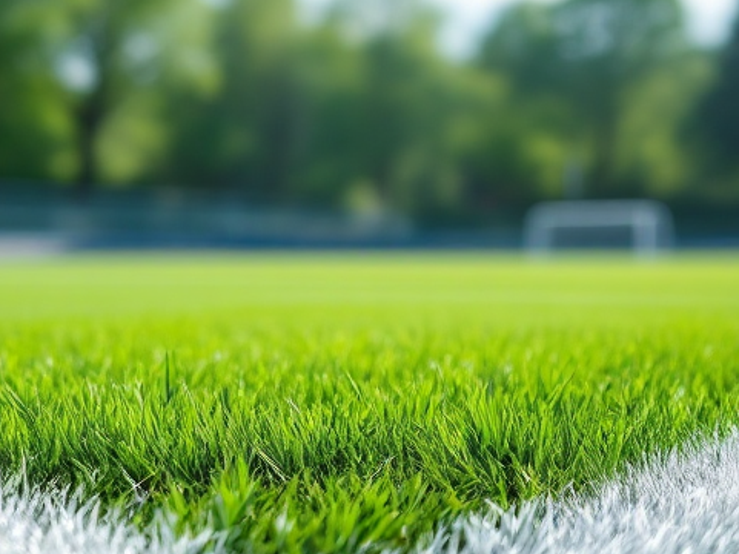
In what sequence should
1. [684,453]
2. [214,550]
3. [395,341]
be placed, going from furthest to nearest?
1. [395,341]
2. [684,453]
3. [214,550]

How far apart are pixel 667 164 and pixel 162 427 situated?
46.5 metres

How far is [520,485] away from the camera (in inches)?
61.6

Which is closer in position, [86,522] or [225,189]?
[86,522]

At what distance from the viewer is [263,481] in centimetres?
156

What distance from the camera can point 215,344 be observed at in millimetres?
3267

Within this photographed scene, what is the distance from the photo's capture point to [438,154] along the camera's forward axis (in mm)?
45960

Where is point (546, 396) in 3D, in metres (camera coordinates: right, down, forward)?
(0.35, 0.23, 2.03)

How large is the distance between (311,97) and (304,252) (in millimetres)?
10874

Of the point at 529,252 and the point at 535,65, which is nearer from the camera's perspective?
the point at 529,252

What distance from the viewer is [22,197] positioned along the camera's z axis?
3097cm

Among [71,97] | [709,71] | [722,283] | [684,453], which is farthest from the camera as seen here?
[709,71]

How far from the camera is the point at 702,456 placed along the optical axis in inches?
67.8

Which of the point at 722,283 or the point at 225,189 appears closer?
the point at 722,283

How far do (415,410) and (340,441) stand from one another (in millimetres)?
234

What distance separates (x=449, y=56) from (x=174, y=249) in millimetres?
17655

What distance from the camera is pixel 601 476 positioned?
1590 mm

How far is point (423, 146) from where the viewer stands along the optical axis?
4475 centimetres

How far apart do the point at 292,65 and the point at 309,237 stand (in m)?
9.17

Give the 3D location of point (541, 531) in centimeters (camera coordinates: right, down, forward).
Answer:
(22, 32, 132)

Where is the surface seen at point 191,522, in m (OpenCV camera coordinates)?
(-0.23, 0.32, 1.32)

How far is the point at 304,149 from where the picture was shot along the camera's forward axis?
45.6m

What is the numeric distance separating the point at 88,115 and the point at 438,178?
17459mm
